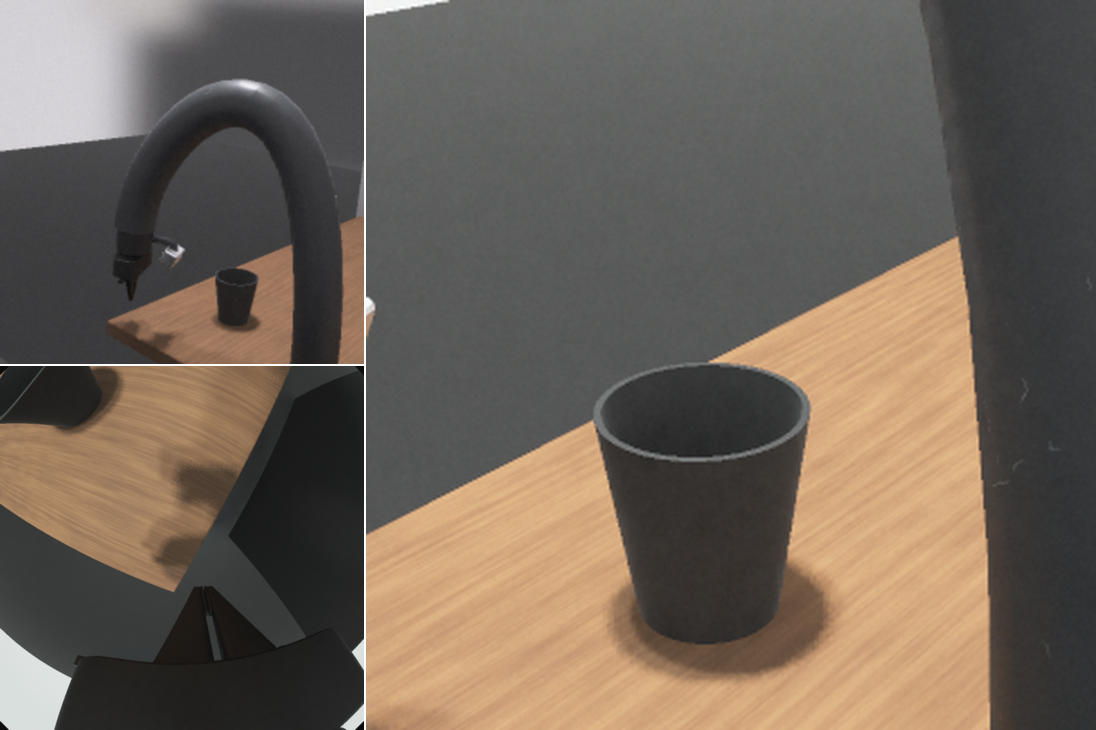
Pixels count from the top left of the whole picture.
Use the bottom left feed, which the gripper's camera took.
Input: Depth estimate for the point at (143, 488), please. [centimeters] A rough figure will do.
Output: 13 cm
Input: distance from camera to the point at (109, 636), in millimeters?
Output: 1193 mm
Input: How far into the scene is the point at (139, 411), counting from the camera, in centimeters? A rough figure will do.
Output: 10 cm
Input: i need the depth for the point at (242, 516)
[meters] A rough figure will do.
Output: 0.76 m
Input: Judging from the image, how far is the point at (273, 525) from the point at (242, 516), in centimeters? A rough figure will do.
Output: 28 cm
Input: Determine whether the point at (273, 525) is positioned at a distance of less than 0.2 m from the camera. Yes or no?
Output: no
